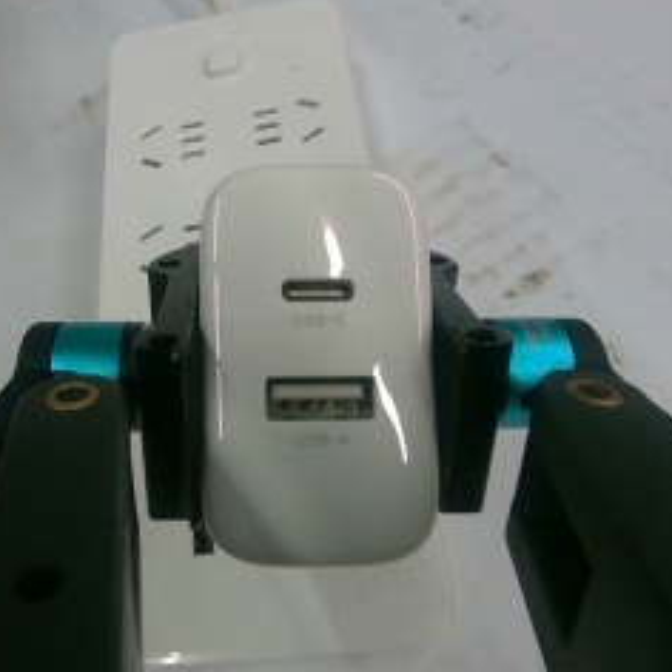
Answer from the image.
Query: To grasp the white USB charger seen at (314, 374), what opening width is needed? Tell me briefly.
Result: That'd be about 3.3 centimeters.
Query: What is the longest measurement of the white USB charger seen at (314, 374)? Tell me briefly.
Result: Around 6.0 centimeters long.
